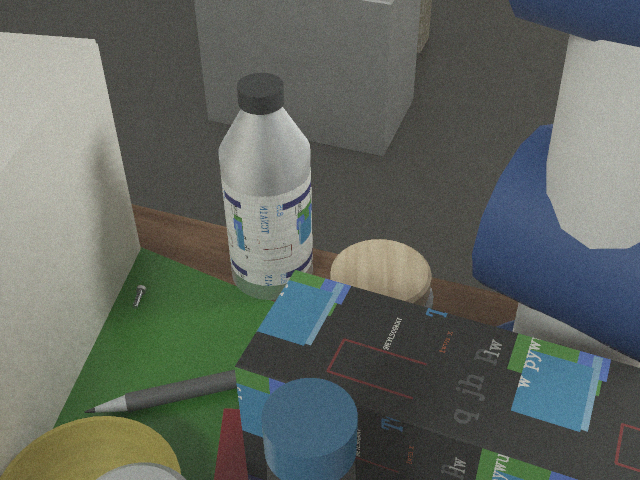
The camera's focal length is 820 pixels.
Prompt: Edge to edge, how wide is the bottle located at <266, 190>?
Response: 2.4 inches.

